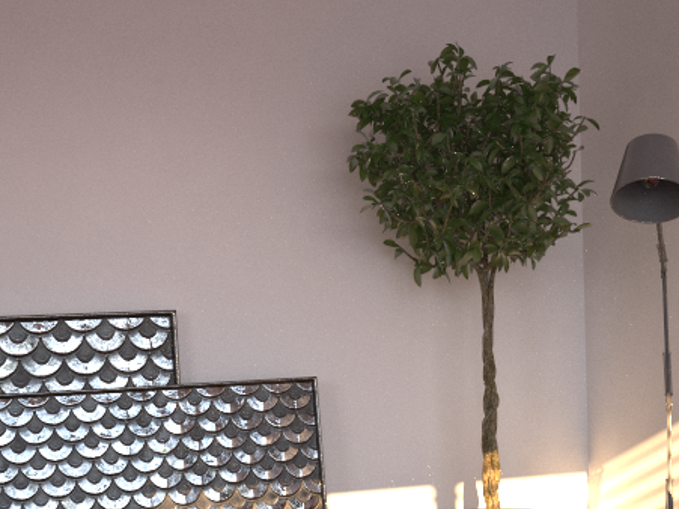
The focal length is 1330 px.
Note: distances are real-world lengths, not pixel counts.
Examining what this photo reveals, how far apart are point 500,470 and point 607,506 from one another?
0.62 meters

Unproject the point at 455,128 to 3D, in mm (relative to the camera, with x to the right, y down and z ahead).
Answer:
(349, -373, 4097)

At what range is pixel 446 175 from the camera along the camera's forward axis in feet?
13.3

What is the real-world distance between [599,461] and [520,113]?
1.36 m

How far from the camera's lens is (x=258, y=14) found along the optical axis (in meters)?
4.39

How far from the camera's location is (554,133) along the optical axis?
4.04 meters

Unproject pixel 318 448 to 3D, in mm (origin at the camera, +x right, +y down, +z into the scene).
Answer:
(-66, 608, 4166)

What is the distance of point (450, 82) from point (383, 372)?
98 centimetres

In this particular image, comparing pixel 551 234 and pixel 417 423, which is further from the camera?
pixel 417 423

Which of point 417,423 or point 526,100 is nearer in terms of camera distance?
point 526,100

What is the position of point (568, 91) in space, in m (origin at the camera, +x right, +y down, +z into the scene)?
(0.67, -0.47, 4.01)

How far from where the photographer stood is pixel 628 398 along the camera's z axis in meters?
4.46

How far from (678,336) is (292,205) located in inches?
51.1

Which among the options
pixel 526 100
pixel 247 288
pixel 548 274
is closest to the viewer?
pixel 526 100

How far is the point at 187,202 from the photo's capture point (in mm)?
4271

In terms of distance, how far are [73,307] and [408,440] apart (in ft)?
3.97

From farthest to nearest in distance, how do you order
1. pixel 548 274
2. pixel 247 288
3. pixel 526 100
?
pixel 548 274 > pixel 247 288 > pixel 526 100

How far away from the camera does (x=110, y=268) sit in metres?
4.17

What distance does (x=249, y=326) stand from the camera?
170 inches

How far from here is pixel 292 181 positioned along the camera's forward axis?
173 inches

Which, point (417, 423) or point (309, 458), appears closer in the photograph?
point (309, 458)

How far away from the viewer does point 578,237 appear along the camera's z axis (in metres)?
4.74

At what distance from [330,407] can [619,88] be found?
1425 mm
